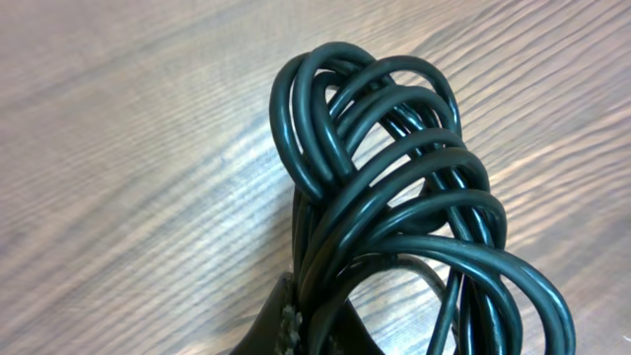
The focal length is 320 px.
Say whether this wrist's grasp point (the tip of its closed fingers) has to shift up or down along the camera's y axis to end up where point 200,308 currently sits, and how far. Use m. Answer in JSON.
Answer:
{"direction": "down", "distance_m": 0.052}

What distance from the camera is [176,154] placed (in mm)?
227

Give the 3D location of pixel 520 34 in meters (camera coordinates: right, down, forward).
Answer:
(0.166, -0.117, 0.258)

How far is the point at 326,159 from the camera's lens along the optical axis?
0.08m

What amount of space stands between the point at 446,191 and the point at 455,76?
0.639 feet

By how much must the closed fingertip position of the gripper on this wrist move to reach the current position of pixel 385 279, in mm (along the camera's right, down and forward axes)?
(48, 36, 123)

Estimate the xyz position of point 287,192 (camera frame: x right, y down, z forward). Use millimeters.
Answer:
(-20, 10, 226)

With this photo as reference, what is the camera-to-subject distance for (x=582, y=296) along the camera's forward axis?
0.22 meters

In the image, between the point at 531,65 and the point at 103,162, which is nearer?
the point at 103,162

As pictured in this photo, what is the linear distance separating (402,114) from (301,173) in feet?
0.13

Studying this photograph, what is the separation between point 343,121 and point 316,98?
0.034 feet

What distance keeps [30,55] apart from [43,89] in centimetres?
2.9

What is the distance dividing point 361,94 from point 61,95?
244 millimetres

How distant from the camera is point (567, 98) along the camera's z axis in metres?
0.25

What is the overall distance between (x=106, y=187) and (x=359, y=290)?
0.19m

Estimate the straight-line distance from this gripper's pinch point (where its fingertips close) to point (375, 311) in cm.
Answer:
13.8

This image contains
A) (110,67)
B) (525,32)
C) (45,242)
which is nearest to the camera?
(45,242)

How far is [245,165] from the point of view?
0.23 meters

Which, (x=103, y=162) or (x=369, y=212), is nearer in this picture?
(x=369, y=212)

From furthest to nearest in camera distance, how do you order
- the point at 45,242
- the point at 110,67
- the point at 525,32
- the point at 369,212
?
the point at 525,32, the point at 110,67, the point at 45,242, the point at 369,212

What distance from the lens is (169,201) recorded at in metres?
0.22

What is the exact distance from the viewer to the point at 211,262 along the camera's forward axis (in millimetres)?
215

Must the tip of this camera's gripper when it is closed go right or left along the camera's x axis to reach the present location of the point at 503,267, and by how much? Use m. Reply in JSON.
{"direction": "right", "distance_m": 0.050}

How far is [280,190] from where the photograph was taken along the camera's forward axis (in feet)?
0.74

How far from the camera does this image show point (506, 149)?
0.787ft

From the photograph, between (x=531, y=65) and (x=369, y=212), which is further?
(x=531, y=65)

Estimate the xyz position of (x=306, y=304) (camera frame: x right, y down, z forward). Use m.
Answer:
(-0.003, 0.032, 0.082)
